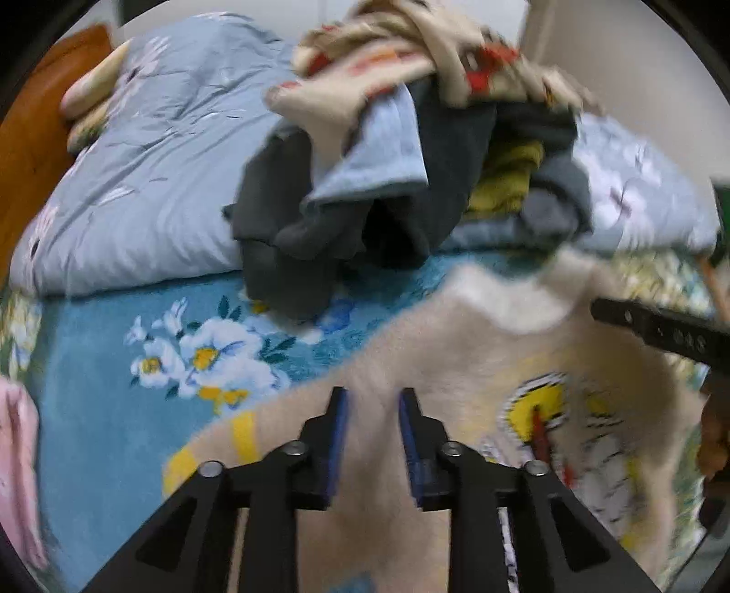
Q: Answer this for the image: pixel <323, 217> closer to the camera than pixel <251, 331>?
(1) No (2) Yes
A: 2
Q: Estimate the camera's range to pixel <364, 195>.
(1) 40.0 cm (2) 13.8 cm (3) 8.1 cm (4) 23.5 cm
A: 2
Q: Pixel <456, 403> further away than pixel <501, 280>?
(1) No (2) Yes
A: 1
